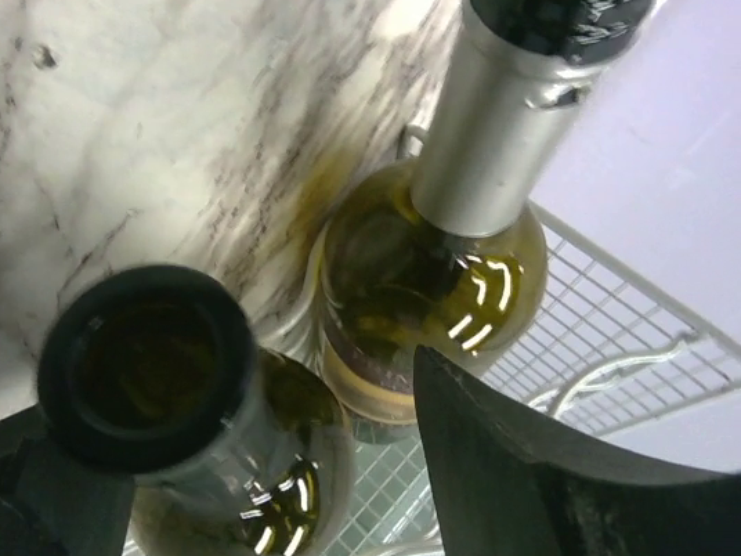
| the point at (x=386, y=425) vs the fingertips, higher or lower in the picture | lower |
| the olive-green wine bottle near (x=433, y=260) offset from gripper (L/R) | right 4.1 centimeters |
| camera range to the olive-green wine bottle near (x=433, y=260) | 15.0 centimeters |
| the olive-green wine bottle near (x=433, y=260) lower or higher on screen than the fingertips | higher |
